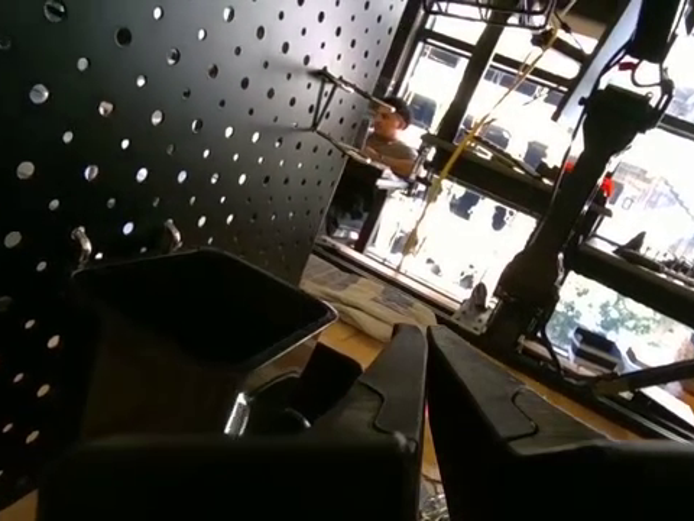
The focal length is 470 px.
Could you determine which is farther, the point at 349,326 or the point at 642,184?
the point at 642,184

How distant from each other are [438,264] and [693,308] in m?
2.08

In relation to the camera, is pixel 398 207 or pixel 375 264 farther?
pixel 398 207

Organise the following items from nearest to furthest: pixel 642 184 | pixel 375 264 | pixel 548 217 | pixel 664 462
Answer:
1. pixel 664 462
2. pixel 548 217
3. pixel 375 264
4. pixel 642 184

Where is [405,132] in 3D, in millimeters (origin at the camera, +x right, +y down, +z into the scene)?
(352, -762, 2790)

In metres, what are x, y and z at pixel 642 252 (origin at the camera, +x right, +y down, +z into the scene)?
(0.650, -0.017, 0.992)

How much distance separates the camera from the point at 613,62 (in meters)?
0.60

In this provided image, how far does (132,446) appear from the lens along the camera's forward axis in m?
0.04

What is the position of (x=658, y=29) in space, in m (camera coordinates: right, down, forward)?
(0.362, -0.268, 0.525)

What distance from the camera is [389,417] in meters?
0.06

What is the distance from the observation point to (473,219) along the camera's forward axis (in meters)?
2.75

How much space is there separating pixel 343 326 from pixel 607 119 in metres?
0.44

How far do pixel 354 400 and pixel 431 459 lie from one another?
38.4cm

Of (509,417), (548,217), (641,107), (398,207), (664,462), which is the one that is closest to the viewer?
(664,462)

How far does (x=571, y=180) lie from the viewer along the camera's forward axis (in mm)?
643

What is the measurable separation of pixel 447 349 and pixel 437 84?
136.31 inches

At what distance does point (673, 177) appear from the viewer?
293.1 cm

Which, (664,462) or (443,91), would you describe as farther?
(443,91)

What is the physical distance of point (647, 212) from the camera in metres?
3.04

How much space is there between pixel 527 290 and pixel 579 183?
0.17 meters

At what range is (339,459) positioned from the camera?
35 mm

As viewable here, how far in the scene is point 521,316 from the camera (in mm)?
701

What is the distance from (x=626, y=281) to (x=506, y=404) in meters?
0.98
